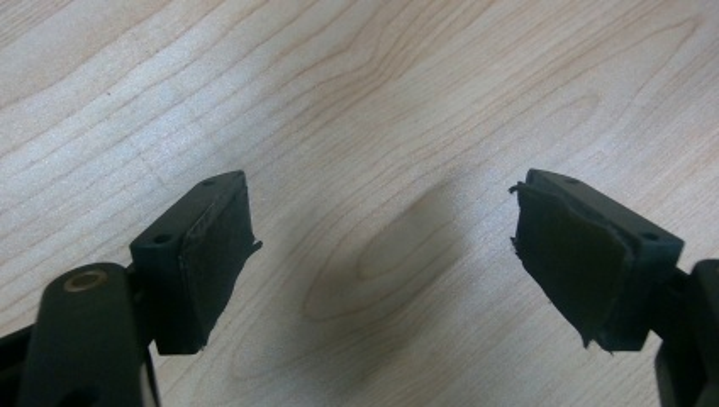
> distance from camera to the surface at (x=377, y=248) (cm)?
approx. 12.2 cm
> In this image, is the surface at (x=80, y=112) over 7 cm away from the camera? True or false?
true
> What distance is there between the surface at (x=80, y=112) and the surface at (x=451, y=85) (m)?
approx. 0.124 m
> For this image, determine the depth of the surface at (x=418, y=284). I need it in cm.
approx. 12.2 cm
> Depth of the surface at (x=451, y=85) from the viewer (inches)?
approx. 5.0 in
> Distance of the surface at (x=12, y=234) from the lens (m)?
approx. 0.116 m
